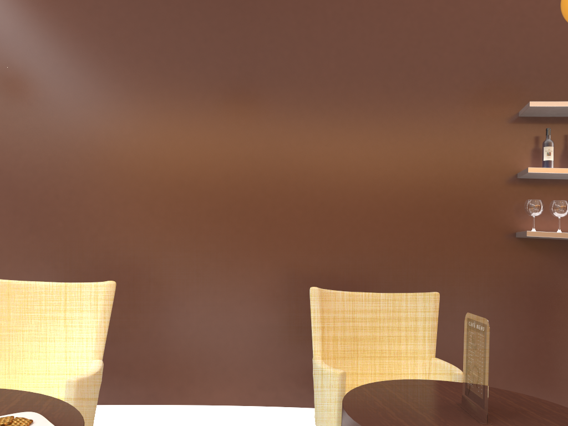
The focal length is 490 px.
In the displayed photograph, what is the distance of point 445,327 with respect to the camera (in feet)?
11.4

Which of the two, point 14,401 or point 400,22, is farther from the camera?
point 400,22

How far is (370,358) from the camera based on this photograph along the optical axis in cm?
273

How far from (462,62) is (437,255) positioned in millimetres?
1426

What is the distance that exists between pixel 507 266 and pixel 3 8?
385cm

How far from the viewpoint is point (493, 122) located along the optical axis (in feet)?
11.6

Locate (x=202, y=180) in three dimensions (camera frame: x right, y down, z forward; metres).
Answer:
(-0.58, -0.23, 3.47)

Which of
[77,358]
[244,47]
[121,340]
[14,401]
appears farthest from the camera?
[244,47]

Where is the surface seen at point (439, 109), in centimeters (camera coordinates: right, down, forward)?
(114, -76, 360)

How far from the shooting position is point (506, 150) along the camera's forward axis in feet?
11.6

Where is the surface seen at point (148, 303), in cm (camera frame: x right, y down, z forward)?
(-92, 62, 336)

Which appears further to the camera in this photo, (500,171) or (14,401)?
(500,171)

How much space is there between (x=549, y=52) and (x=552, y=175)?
0.93 m

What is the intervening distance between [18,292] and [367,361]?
1816 millimetres

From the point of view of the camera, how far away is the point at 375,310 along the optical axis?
278 centimetres

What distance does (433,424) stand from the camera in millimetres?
1565

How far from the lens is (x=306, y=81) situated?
360 cm

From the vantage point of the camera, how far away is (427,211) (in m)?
3.55

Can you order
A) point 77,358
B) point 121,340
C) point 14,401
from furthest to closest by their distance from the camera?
point 121,340, point 77,358, point 14,401

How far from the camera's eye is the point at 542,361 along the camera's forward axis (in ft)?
11.1

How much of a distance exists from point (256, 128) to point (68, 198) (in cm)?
137

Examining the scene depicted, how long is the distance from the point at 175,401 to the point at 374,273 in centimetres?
164

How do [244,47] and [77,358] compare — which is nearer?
[77,358]
